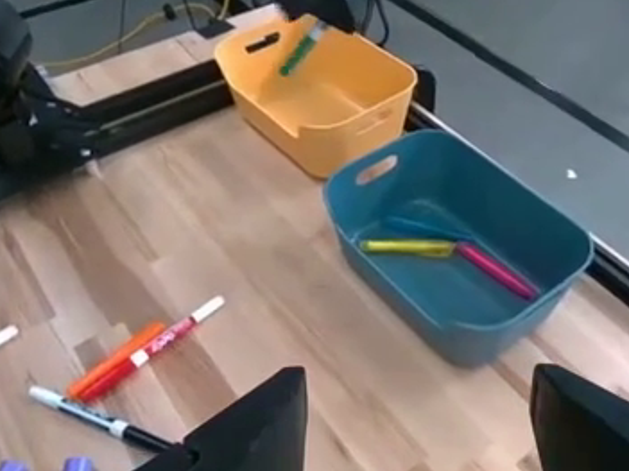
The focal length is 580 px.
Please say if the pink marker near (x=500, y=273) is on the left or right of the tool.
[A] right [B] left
A

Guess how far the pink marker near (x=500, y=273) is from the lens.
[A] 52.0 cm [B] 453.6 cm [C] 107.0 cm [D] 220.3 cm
A

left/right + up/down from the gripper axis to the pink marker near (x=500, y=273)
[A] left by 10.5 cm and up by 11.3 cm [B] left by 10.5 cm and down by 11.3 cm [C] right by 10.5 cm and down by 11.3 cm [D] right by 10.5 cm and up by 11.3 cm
C

